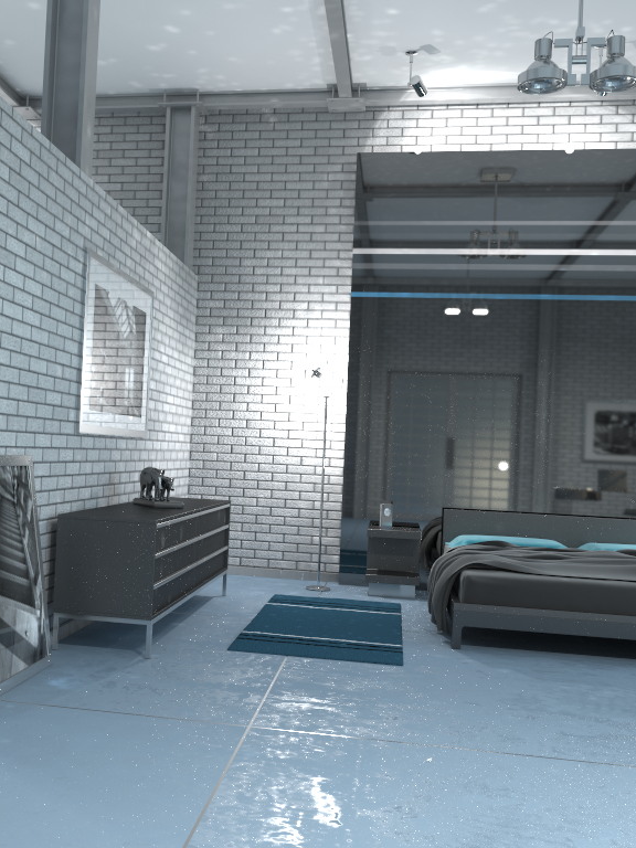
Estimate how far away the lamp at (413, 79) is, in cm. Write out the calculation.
Opposite edges: (410, 50), (419, 97)
Real size ≈ 35.5 cm
Size in pixels = √((419 − 410)² + (97 − 50)²) = 48 px
Focal length ≈ 980 px
Depth = focal length × real size ÷ size in pixels = 980 × 35.5 ÷ 48 = 724.8 cm
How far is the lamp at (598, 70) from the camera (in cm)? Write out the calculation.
Opposite edges: (605, 38), (605, 95)
Real size ≈ 39.7 cm
Size in pixels = 95 − 38 = 57 px
Depth = focal length × real size ÷ size in pixels = 980 × 39.7 ÷ 57 = 682.6 cm
